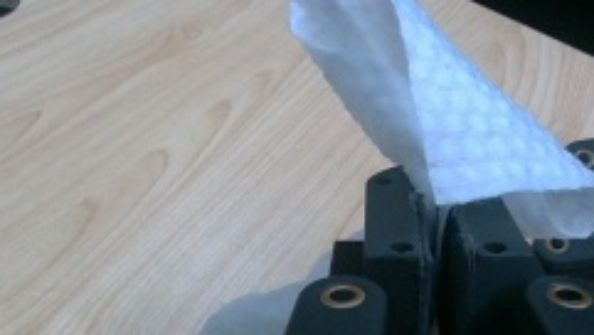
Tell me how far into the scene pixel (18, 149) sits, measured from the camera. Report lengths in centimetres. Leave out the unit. 26.9
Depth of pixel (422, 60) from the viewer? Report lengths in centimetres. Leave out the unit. 9.8
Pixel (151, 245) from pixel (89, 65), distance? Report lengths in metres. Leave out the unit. 0.129
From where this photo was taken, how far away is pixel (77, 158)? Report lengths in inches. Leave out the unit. 10.5
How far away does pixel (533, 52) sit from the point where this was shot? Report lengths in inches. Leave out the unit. 14.8
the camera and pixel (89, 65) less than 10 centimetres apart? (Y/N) N
